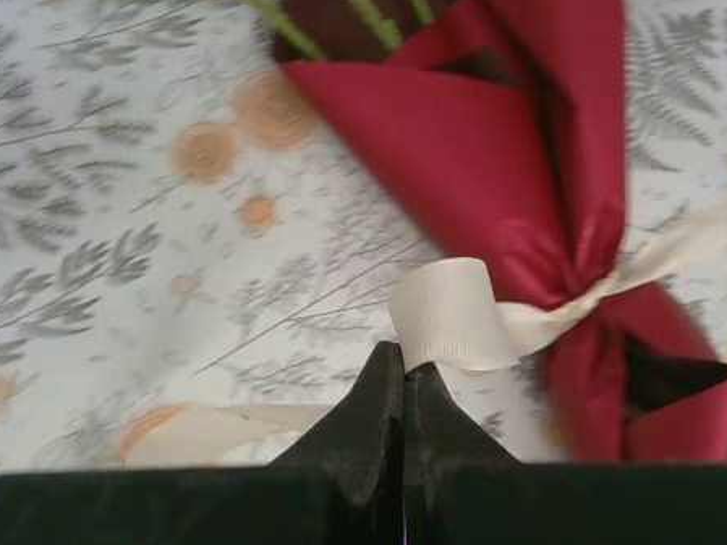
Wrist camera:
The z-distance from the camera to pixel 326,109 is 29.2 cm.
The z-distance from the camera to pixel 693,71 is 38.0 cm.
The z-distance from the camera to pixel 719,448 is 23.7 cm.
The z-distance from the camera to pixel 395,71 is 28.8 cm.
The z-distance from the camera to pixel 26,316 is 28.4 cm.
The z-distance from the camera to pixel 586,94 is 27.8 cm.
